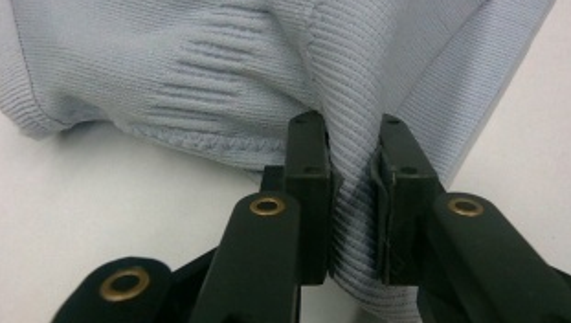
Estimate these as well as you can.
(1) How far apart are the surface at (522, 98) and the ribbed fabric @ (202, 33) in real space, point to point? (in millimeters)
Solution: Best guess: 94 millimeters.
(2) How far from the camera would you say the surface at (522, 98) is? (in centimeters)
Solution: I'd estimate 11.5 centimeters.
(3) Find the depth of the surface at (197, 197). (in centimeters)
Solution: The camera is 11.6 centimeters from the surface at (197, 197).
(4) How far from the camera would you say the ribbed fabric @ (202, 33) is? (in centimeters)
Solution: I'd estimate 9.8 centimeters.
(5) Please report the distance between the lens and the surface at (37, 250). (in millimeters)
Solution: Around 116 millimeters.
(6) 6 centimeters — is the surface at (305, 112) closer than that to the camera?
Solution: no
